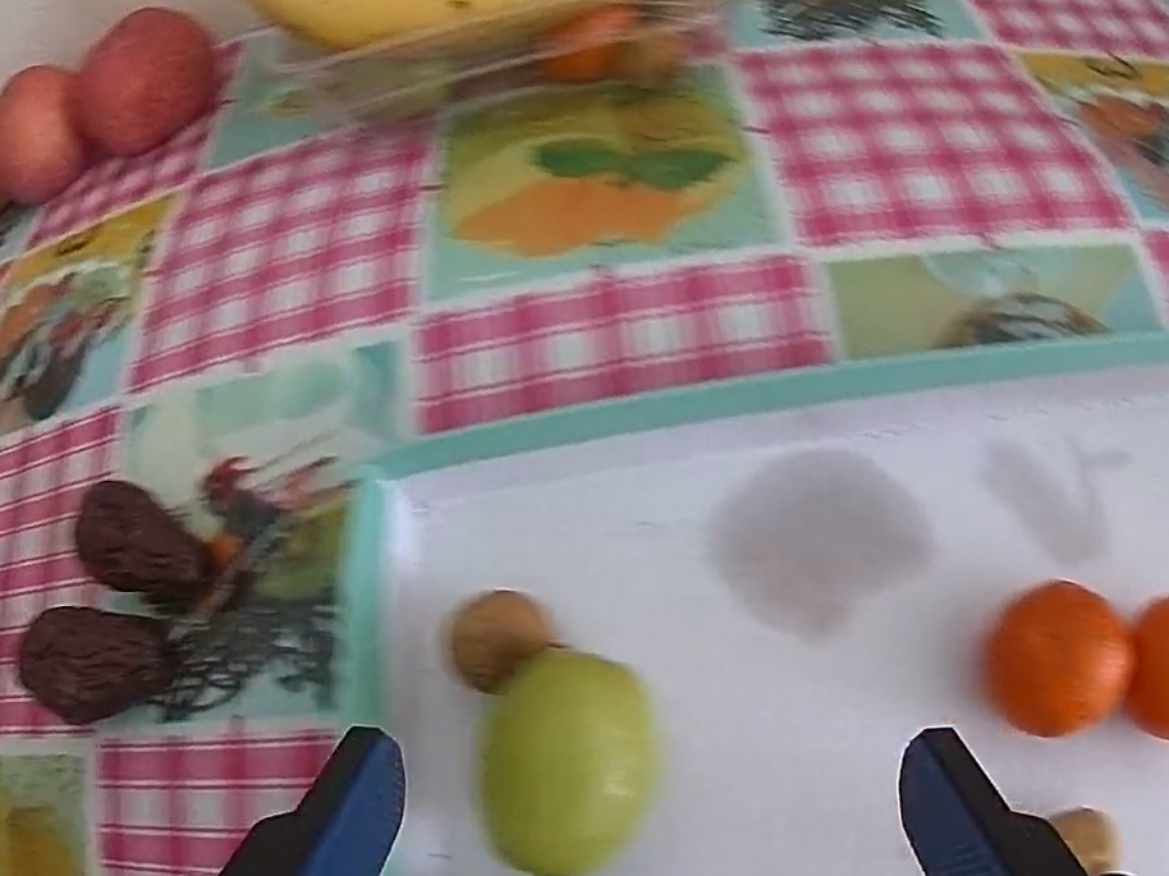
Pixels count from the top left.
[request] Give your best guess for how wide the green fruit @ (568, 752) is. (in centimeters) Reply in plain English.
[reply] For the green fruit @ (568, 752), the width is 3.7 cm.
